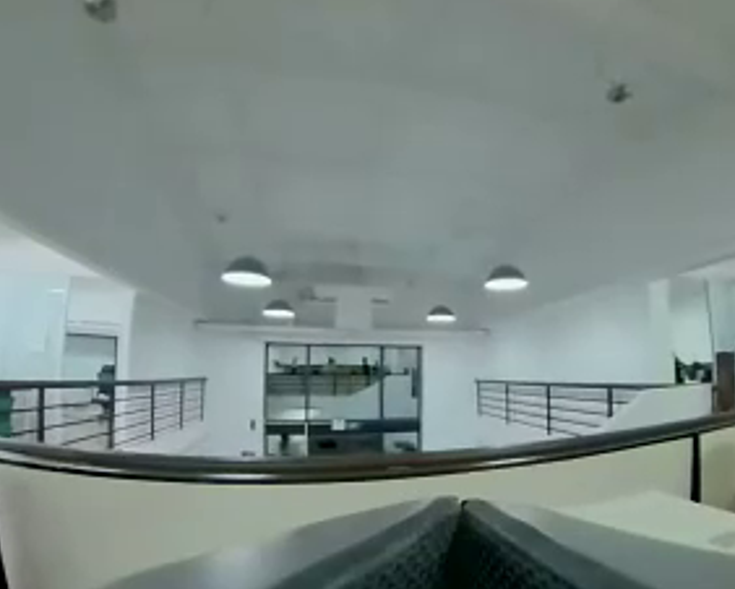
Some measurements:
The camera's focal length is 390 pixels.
Prompt: Estimate the distance from the camera to the surface at (663, 16).
Response: 6.3ft

Prompt: The surface at (173, 50) is how far from the camera?
Response: 8.6ft

Prompt: What distance is the surface at (501, 134) from the camera at?
Response: 11.1ft

Prompt: So how far away from us is the surface at (201, 56) in this picture?
Response: 8.8ft

Prompt: What is the true 3D distance from the surface at (501, 134) to the surface at (663, 16)?
Response: 5.6ft

Prompt: How far into the scene is the surface at (368, 50), counting from the camera?
Response: 8.7ft

Prompt: What distance is the surface at (551, 9) from the camera at?
Response: 7.0ft

